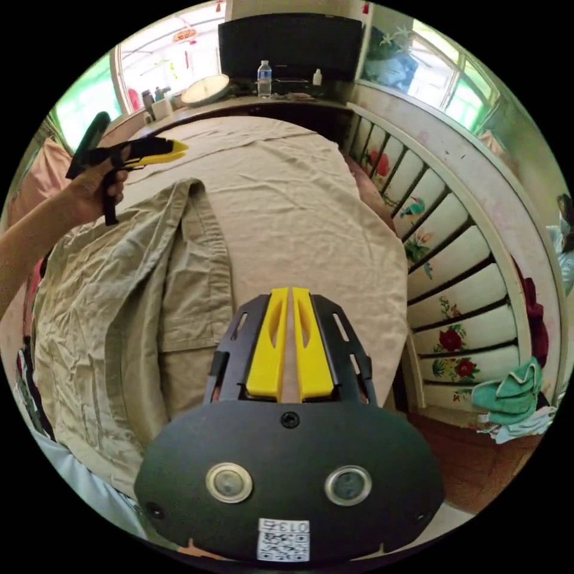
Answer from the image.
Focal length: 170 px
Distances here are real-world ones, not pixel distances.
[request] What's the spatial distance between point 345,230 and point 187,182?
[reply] 11.9 inches.
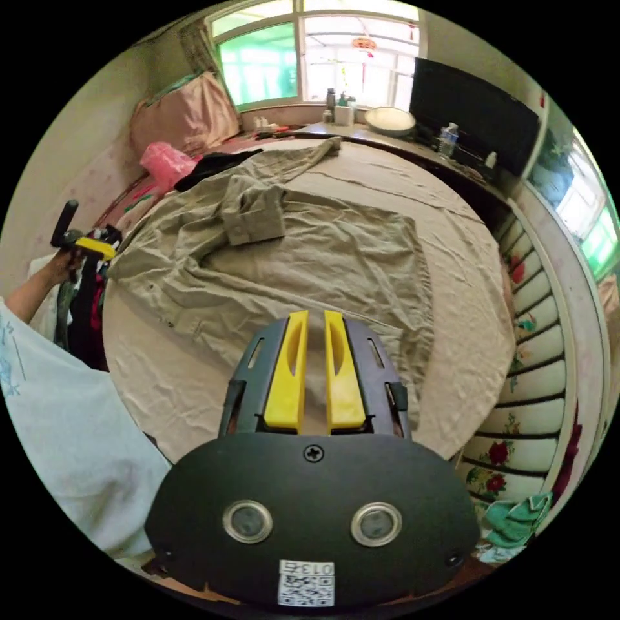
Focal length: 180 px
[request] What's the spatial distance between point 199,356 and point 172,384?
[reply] 3.0 inches.
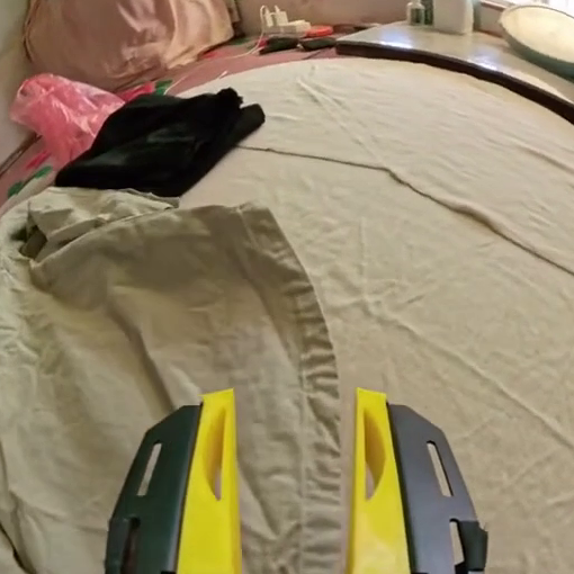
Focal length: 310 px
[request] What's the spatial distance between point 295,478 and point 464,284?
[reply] 9.0 inches.
